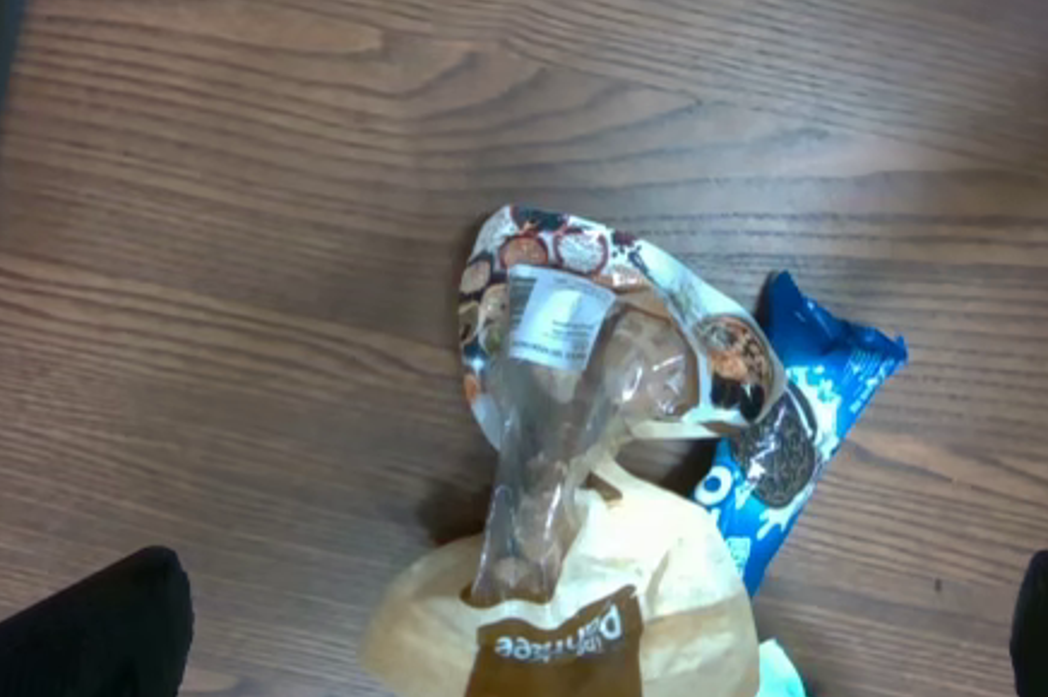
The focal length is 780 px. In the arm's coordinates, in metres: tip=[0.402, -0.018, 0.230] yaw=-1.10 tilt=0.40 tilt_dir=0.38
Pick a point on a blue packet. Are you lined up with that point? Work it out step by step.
Blue packet: at (801, 426)
Spot straight below the gripper: (569, 383)
Offset right in the picture ≈ 0.088 m
Offset up in the picture ≈ -0.018 m
Picture right, in the arm's axes = (cos(yaw), sin(yaw)) = (cos(-1.10), sin(-1.10)) = (0.454, -0.891)
Picture up, in the arm's axes = (-sin(yaw), cos(yaw)) = (0.891, 0.454)
Move = offset right * picture right + offset up * picture up = 0.088 * (0.454, -0.891) + (-0.018) * (0.891, 0.454) = (0.024, -0.087) m
Target = tip + move = (0.402, -0.018) + (0.024, -0.087) = (0.426, -0.105) m
Length of the move = sqrt(0.024^2 + (-0.087)^2) = 0.090 m
Lined up (within 0.02 m)? 0.090 >= 0.02, so no
